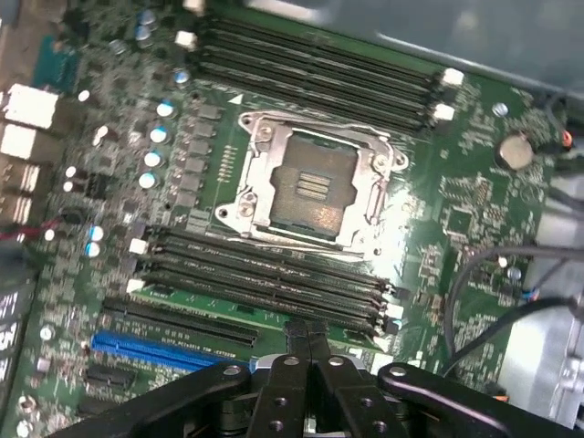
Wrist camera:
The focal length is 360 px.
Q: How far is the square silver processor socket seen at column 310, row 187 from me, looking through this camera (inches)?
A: 8.3in
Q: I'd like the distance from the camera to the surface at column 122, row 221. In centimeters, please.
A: 20.9cm
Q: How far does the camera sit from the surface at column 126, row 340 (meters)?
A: 0.202m
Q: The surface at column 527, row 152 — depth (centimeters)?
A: 21.4cm
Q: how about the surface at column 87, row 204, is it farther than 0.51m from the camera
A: no
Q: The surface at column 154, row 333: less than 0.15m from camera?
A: no
